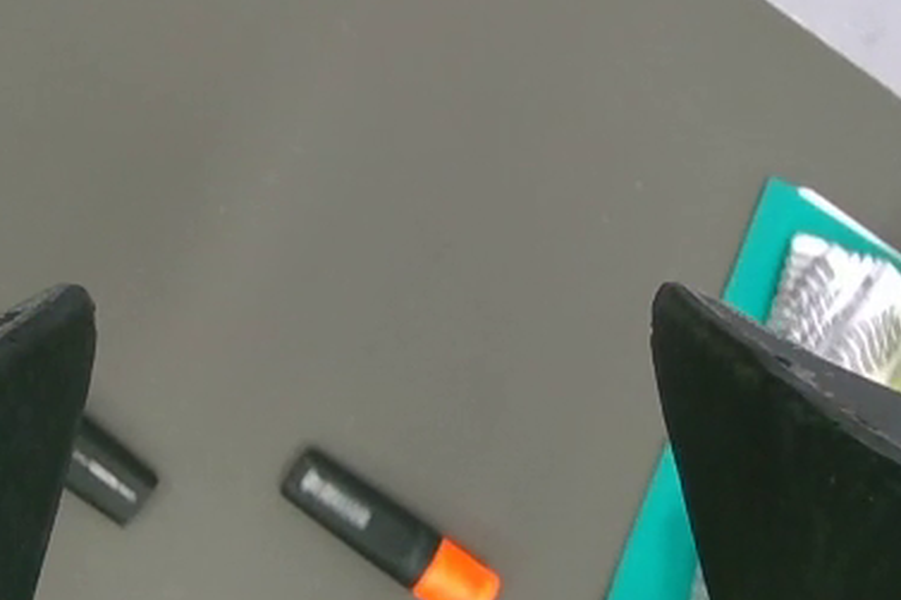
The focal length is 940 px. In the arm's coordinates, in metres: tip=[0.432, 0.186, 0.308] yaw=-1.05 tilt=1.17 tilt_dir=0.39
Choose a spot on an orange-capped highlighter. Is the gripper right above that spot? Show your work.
Orange-capped highlighter: at (428, 562)
Spot straight below the gripper: (189, 392)
Offset right in the picture ≈ 0.106 m
Offset up in the picture ≈ -0.072 m
Picture right, in the arm's axes = (cos(yaw), sin(yaw)) = (cos(-1.05), sin(-1.05)) = (0.498, -0.867)
Picture up, in the arm's axes = (-sin(yaw), cos(yaw)) = (0.867, 0.498)
Move = offset right × picture right + offset up × picture up = 0.106 × (0.498, -0.867) + (-0.072) × (0.867, 0.498) = (-0.010, -0.128) m
Target = tip + move = (0.432, 0.186) + (-0.010, -0.128) = (0.422, 0.058) m
Length of the move = √((-0.010)² + (-0.128)²) = 0.128 m
Lined up (within 0.02 m)? 0.128 ≥ 0.02, so no
